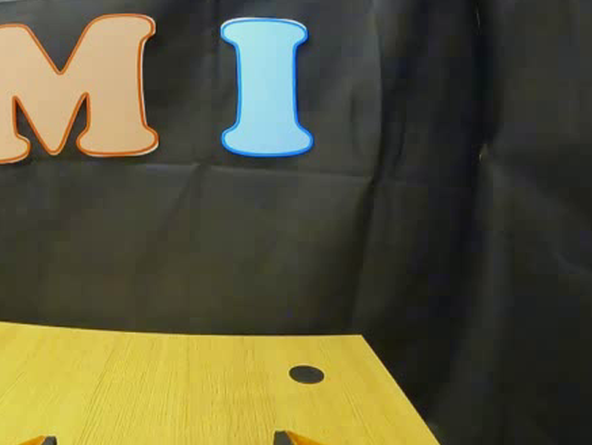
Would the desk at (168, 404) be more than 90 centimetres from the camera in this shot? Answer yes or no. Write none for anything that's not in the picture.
no
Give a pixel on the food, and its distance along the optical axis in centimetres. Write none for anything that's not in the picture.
none
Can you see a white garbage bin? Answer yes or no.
no
